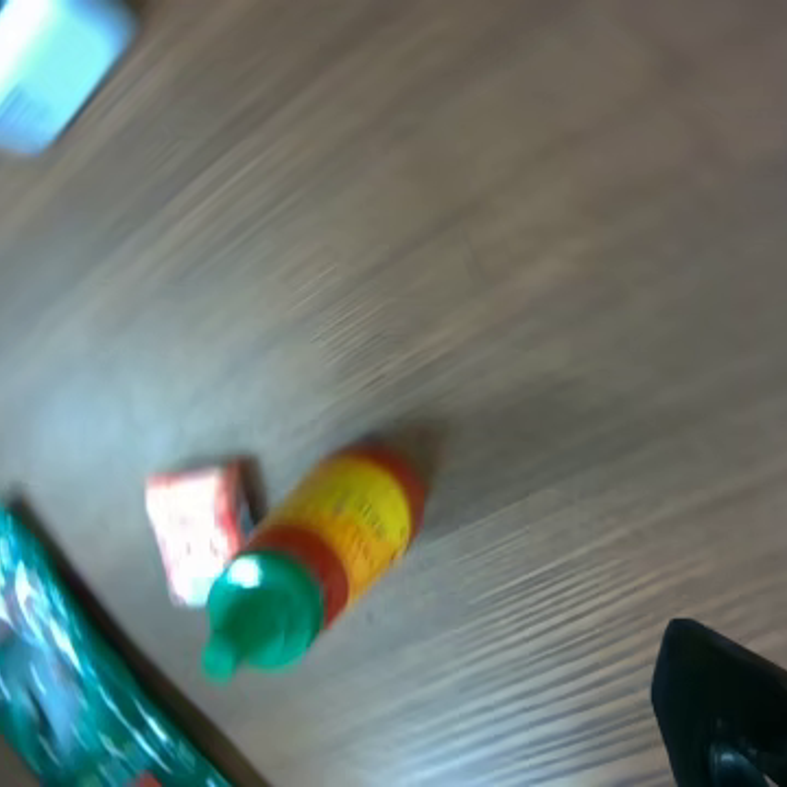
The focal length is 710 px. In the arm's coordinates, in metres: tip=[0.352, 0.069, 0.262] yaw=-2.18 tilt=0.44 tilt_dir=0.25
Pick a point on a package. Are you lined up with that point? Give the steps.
Package: pixel (64, 702)
Going straight down, the gripper lands at: (502, 384)
Offset right in the picture: about -0.269 m
Offset up in the picture: about -0.222 m
Picture right, in the arm's axes = (cos(yaw), sin(yaw)) = (cos(-2.18), sin(-2.18)) = (-0.572, -0.820)
Picture up, in the arm's axes = (-sin(yaw), cos(yaw)) = (0.820, -0.572)
Move = offset right * picture right + offset up * picture up = -0.269 * (-0.572, -0.820) + (-0.222) * (0.820, -0.572) = (-0.028, 0.348) m
New position = tip + move = (0.352, 0.069) + (-0.028, 0.348) = (0.324, 0.417) m
Distance to move = sqrt((-0.028)^2 + 0.348^2) = 0.349 m
Lined up (within 0.02 m)? 0.349 >= 0.02, so no
